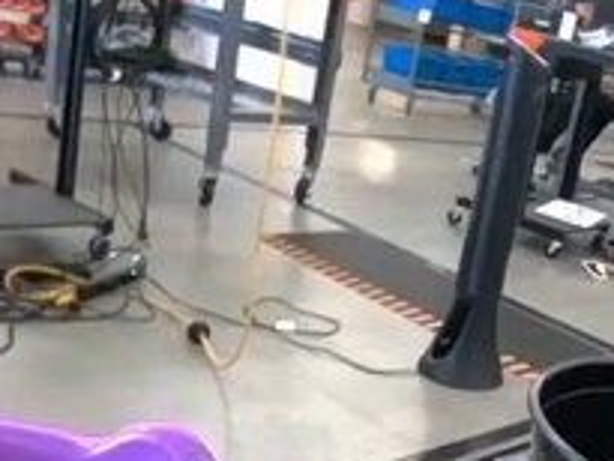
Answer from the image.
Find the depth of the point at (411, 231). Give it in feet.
About 14.4 feet
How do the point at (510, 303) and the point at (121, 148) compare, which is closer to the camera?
The point at (510, 303)
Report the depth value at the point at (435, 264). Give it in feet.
About 13.0 feet
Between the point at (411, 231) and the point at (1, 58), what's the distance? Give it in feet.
About 7.3 feet
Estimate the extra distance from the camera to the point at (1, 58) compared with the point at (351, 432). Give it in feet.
About 9.2 feet
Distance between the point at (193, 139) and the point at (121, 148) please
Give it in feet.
About 1.9 feet
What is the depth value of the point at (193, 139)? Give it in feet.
About 16.4 feet
